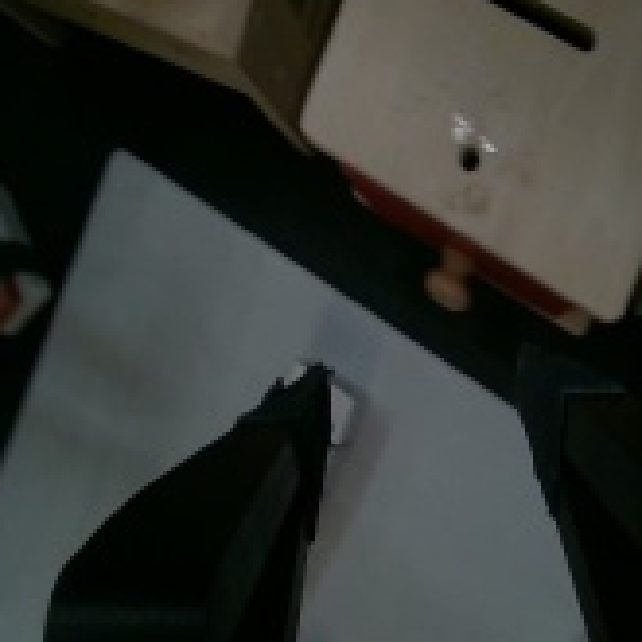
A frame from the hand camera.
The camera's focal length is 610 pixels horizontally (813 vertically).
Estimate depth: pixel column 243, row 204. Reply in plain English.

Roughly 39.6 cm from the viewpoint.

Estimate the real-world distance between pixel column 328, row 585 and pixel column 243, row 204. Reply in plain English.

About 18.4 cm, straight-line.

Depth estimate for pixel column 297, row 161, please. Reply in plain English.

The camera is 38.6 cm from pixel column 297, row 161.

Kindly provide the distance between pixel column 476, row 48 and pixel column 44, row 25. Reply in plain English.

Approximately 30.4 cm.

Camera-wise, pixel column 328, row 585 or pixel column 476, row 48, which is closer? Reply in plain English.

It's pixel column 476, row 48.

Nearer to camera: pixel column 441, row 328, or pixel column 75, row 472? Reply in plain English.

The closer one is pixel column 441, row 328.

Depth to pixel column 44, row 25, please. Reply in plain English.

41.9 cm.

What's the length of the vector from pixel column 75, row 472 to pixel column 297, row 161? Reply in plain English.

It comes to 21.2 cm.

